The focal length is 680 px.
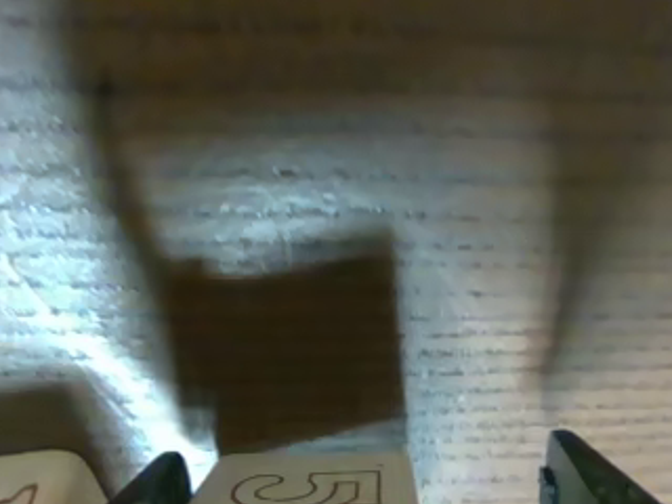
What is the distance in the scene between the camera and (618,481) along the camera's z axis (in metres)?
0.075

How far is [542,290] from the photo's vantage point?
9.4 centimetres

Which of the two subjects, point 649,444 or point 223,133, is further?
point 649,444

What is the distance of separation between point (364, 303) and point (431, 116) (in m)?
0.027

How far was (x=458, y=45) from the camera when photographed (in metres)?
0.074

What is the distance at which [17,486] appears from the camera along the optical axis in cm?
9.7

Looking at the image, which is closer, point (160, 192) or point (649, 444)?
point (160, 192)

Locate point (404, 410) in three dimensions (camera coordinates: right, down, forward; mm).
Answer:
(10, 24, 104)

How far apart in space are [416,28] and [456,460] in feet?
0.232

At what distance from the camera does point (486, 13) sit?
0.073m

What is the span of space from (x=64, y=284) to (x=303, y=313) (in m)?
0.031

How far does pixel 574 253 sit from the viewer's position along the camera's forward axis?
0.090 metres

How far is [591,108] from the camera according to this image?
0.079 meters

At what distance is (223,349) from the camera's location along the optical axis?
0.311 feet

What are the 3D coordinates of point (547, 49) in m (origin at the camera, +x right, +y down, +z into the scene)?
(0.024, -0.023, 0.075)

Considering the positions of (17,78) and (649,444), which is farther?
(649,444)

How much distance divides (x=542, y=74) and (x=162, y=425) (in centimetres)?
7.2

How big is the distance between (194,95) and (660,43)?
5.3 centimetres

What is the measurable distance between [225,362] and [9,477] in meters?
0.036

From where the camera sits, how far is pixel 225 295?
0.090 meters

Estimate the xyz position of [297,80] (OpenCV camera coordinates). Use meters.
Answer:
(-0.004, -0.019, 0.075)
